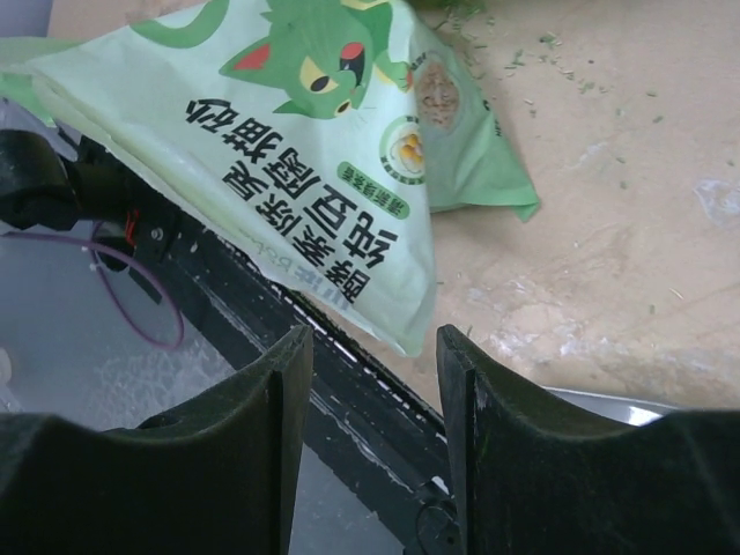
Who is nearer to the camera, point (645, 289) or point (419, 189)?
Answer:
Point (419, 189)
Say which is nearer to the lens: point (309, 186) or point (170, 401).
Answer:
Point (309, 186)
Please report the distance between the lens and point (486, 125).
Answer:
30.3 cm
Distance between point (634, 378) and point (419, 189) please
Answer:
20.1 cm
